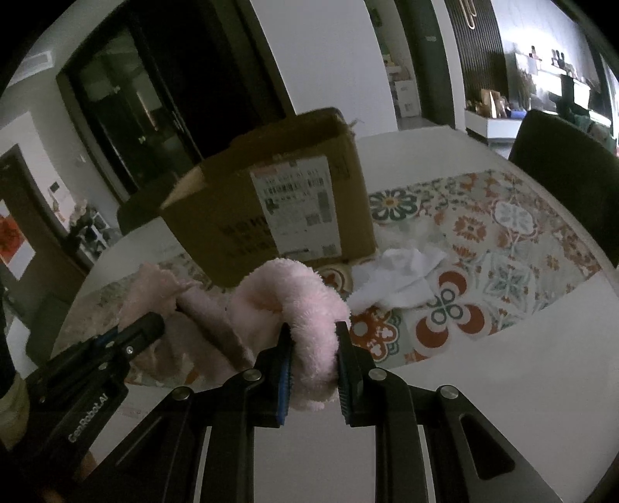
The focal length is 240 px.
Input: How much distance separates the camera from the pink towel at column 298, row 293, in metres? A rough figure will do.
Output: Approximately 0.10 m.
Input: Depth of the patterned tablecloth at column 503, row 240 from the viewer, in metres? A rough figure will do.
Output: Approximately 0.24 m.
Input: Report the point-to-point distance between the surface at column 234, row 212 and the pink towel at column 298, row 293. Report lengths in metres. A rough figure will do.
Output: Approximately 0.17 m.
Input: Camera distance of the surface at column 234, row 212, in metres? A rough figure will do.
Output: Approximately 0.24 m.
Input: Depth of the crumpled white cloth at column 402, row 274 from the viewer, in metres? A rough figure will do.
Output: Approximately 0.25 m.
Input: I need to know: is the surface at column 375, row 144 over 1 m from the camera? True or false?
Output: False.
Input: The box at column 270, row 201: more than 0.3 m from the lens or not? True or false?
Output: False.
